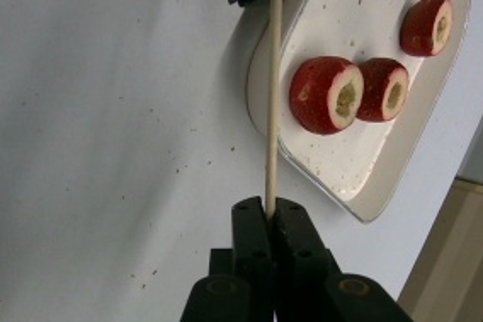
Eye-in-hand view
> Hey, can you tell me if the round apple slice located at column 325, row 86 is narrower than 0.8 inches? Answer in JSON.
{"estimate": false}
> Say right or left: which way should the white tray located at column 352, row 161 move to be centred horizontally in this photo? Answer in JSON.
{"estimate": "left"}
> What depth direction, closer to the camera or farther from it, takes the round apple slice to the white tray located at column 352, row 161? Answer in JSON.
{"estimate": "farther"}
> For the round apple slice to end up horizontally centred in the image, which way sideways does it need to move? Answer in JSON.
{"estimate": "left"}
